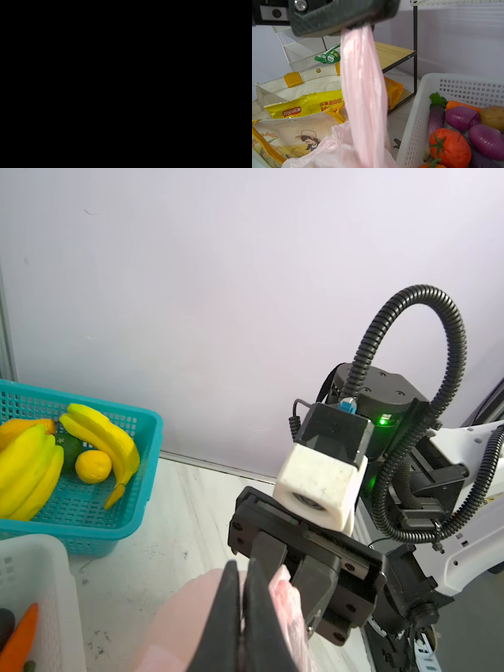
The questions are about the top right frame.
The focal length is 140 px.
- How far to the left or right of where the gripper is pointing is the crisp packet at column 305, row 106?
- From here, 12.6 cm to the left.
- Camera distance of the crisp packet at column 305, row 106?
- Maybe 32.0 cm.
